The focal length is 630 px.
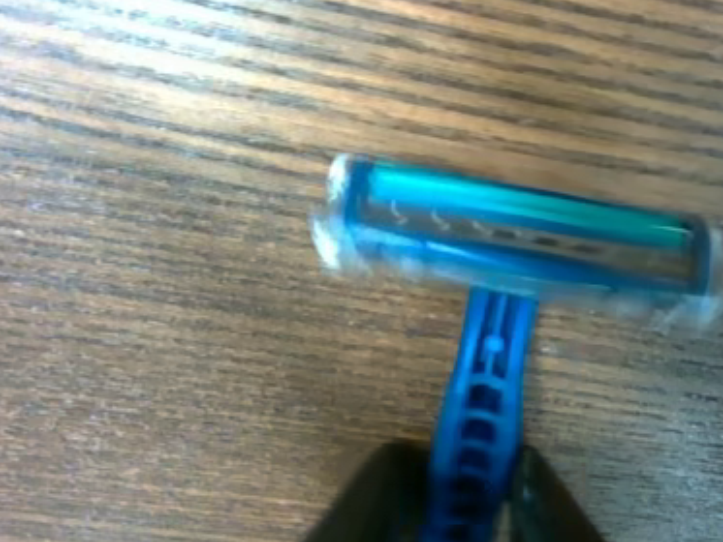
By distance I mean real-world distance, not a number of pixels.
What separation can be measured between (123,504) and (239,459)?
2.1cm

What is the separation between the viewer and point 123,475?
10.8 centimetres

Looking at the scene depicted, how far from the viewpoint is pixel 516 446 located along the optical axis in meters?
0.094

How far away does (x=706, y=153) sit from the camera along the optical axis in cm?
7.9

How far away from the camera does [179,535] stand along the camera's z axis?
0.111 metres

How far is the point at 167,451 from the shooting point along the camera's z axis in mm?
105

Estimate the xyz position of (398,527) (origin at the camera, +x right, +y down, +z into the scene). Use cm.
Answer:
(0.5, 3.4, 8.5)

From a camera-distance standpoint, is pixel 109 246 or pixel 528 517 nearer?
pixel 528 517

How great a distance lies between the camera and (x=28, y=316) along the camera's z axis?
0.099 metres

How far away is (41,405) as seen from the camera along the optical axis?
0.343 ft

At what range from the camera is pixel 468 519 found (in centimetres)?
9.7

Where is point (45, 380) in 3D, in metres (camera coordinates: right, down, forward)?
(-0.046, 0.016, 0.103)

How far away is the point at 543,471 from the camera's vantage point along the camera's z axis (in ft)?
0.262

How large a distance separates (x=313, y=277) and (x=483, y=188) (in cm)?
2.7

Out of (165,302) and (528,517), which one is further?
(165,302)

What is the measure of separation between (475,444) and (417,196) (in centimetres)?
3.8

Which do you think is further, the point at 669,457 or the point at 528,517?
the point at 669,457

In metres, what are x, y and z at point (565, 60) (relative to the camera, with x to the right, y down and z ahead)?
(0.026, -0.027, 0.077)

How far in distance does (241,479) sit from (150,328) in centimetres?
2.9

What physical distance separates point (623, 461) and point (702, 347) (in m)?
0.023
